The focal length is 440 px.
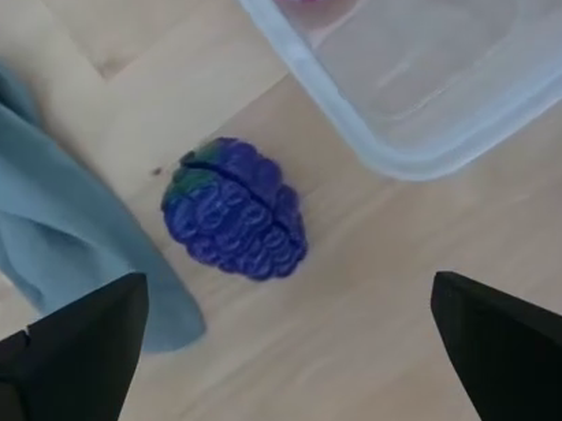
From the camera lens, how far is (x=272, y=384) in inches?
8.12

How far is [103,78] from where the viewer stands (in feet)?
0.634

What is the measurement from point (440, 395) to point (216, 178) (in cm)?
14.7

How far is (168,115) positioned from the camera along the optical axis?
0.195m

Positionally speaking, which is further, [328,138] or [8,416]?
[328,138]

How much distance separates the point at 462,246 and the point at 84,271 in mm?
163

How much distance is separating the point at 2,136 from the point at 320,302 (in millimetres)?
155

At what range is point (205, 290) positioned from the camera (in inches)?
7.96

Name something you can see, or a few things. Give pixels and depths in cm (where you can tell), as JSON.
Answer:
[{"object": "dark blue-purple fruit", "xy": [238, 224], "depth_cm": 15.6}, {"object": "clear tupperware", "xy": [456, 63]}]

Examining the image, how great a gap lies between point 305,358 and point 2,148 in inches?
6.33

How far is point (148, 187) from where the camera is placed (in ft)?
0.649

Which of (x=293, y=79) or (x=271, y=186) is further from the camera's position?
(x=293, y=79)

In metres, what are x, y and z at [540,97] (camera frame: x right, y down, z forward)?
(0.110, -0.048, 0.195)

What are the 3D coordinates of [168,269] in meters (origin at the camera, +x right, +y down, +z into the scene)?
(-0.051, 0.027, 0.199)

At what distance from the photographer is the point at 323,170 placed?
197 millimetres

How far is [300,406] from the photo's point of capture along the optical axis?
207 millimetres

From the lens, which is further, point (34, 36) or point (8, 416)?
point (34, 36)

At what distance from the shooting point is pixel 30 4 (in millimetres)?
190
